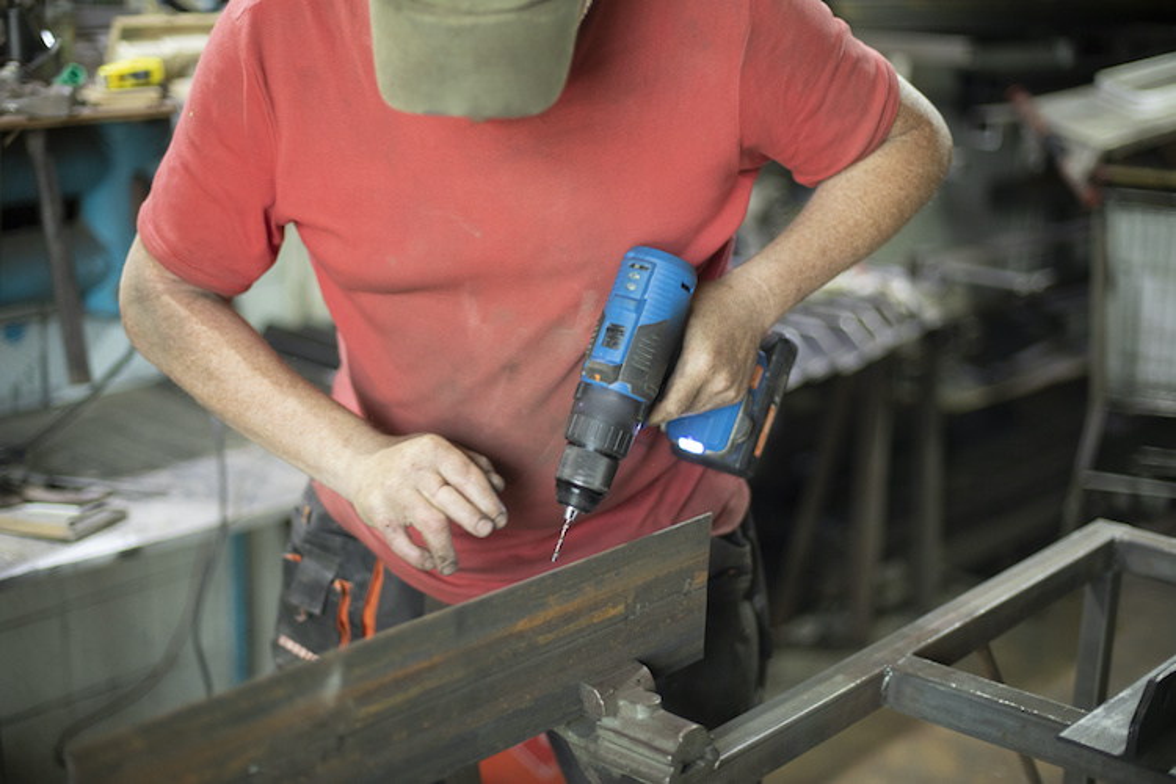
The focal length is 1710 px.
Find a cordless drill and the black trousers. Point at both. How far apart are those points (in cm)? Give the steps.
Cordless drill: pixel (643, 378), depth ≈ 130.2 cm
Black trousers: pixel (381, 602), depth ≈ 152.8 cm
Difference across the image ≈ 30.2 cm
Depth difference = 152.8 − 130.2 = 22.6 cm
Straight-line distance = √(difference across the image² + depth difference²) = √(30.2² + 22.6²) = 37.7 cm
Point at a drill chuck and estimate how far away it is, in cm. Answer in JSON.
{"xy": [596, 444], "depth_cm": 129.5}
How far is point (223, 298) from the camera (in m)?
1.43
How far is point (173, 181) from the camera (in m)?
1.35
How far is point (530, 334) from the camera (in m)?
1.37
